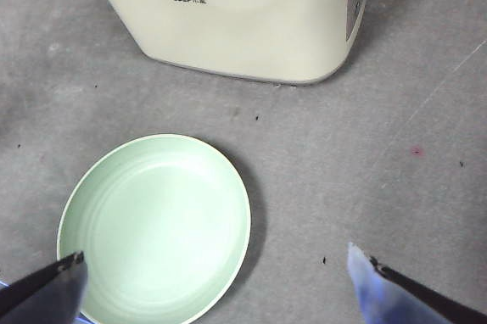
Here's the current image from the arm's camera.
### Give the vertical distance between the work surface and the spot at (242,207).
16 mm

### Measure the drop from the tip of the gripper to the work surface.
225 mm

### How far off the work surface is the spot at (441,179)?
0 mm

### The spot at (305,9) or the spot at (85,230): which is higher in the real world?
The spot at (305,9)

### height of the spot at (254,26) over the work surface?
95 mm

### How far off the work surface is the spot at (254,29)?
93 mm

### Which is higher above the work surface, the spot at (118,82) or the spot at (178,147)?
The spot at (178,147)

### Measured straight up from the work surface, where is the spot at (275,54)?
60 mm

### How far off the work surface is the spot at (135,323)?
16 mm

